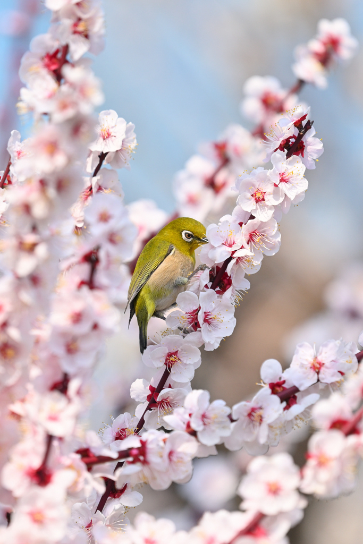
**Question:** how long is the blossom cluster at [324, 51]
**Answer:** Approx. 5.3 cm

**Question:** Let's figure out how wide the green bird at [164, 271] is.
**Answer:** Approx. 3.8 cm

